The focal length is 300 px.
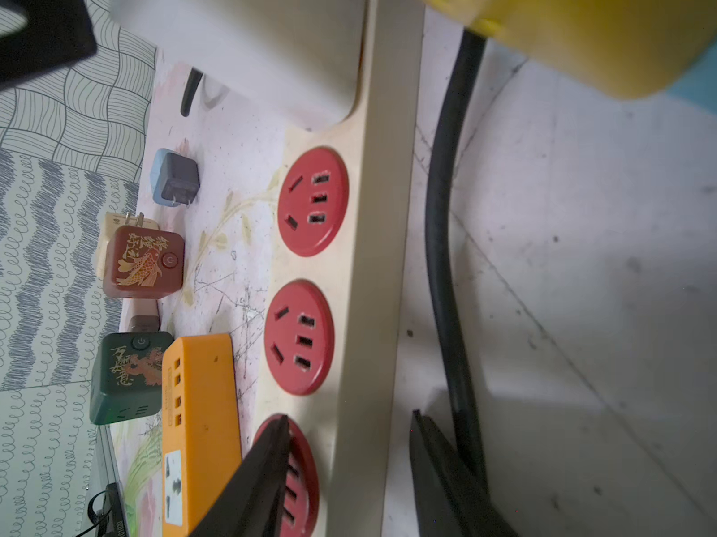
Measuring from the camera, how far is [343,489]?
93mm

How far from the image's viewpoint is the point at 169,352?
0.661ft

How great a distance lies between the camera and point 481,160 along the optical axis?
97mm

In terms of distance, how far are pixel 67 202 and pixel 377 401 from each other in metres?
0.647

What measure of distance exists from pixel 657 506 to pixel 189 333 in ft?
0.959

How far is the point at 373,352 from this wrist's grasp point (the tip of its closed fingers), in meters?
0.025

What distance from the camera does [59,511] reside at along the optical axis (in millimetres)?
538

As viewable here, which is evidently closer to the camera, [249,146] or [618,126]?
[618,126]

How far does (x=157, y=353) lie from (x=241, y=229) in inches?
6.25

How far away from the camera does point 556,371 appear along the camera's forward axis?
79 mm

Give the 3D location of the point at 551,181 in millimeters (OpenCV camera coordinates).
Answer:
(52, -22, 83)

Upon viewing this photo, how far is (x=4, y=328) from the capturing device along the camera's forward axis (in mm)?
454

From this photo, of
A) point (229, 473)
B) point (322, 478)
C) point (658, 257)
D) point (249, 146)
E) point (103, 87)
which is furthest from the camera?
point (103, 87)

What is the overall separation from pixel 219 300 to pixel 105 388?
121 mm

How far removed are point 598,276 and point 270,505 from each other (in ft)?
0.323

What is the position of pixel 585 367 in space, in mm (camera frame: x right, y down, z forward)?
(54, 22, 75)

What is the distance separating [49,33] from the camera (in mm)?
85

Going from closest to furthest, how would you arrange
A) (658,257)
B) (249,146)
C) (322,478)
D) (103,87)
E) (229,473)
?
(658,257) < (322,478) < (229,473) < (249,146) < (103,87)

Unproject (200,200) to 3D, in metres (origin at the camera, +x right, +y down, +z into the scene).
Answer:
(-0.153, -0.061, 0.282)

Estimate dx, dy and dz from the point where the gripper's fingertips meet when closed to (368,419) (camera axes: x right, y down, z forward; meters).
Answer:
(0.007, -0.003, 0.003)

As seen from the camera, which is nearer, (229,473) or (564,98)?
(564,98)

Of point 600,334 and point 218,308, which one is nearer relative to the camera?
point 600,334

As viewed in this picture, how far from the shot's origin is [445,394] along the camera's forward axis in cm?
9.8

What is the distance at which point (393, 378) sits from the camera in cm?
11.0

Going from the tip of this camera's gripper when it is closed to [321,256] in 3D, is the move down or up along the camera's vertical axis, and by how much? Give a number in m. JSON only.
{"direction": "up", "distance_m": 0.053}

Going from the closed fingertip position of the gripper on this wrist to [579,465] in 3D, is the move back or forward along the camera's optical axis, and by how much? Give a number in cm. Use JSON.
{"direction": "back", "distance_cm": 2.2}

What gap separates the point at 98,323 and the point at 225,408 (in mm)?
537
